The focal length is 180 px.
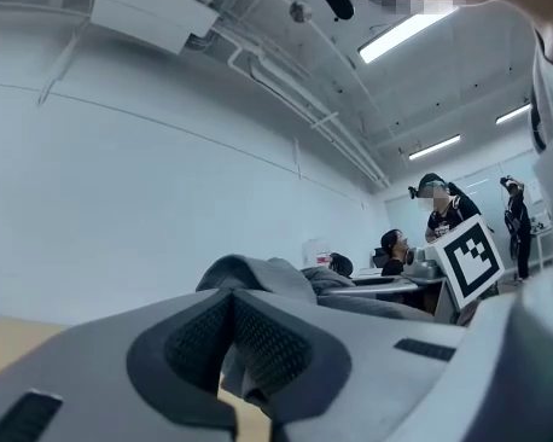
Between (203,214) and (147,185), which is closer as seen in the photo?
(147,185)

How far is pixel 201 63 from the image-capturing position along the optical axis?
1.528 metres

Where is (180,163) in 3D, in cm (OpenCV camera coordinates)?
(-71.2, -43.0, 119.4)

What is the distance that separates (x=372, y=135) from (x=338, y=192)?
7.426 ft

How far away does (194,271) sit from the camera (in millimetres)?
1157

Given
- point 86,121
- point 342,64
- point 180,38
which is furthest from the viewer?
point 342,64

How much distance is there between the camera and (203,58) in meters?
1.564

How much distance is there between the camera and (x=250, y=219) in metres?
1.634

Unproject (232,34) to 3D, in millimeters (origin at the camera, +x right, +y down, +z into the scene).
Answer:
(-290, -1629, 1089)

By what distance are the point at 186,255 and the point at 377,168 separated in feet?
13.812

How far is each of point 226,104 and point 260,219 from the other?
1307 mm

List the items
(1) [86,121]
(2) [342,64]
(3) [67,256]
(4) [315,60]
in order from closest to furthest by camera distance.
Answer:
(3) [67,256] → (1) [86,121] → (4) [315,60] → (2) [342,64]

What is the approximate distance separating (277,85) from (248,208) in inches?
52.85

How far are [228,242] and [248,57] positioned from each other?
1.873 m

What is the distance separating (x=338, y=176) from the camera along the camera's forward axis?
3.555 meters

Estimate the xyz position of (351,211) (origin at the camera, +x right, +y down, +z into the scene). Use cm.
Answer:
(150.9, -16.1, 366.0)

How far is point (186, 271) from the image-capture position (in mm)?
1112

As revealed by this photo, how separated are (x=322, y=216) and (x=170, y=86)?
8.066ft

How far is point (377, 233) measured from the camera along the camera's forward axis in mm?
4865

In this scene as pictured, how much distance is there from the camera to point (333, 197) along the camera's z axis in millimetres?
3120

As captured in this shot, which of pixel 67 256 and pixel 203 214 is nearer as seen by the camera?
pixel 67 256

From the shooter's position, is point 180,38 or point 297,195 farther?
point 297,195

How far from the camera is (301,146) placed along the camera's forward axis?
2673mm
